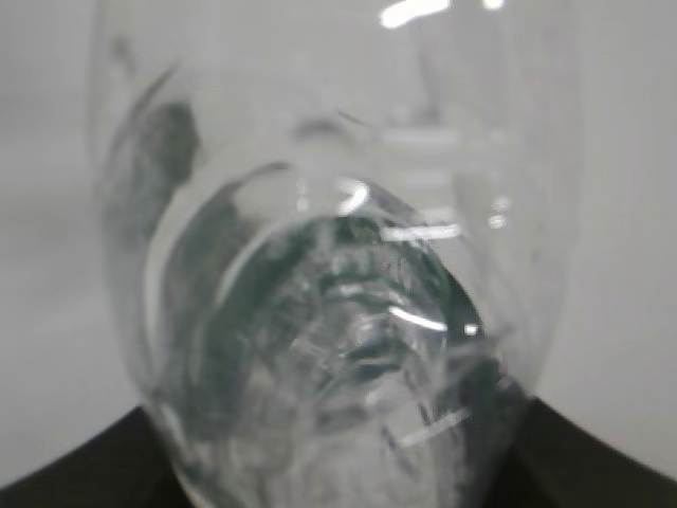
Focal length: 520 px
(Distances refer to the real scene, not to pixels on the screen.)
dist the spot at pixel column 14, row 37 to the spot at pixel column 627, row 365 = 52 cm.
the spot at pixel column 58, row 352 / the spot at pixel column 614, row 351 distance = 46 cm.
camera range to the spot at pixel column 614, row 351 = 48 cm.
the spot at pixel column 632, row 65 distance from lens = 40 cm.
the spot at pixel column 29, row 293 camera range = 20 cm.
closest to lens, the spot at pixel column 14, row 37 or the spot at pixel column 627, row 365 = The spot at pixel column 14, row 37.
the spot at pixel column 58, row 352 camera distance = 20 cm.
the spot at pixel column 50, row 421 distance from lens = 20 cm.
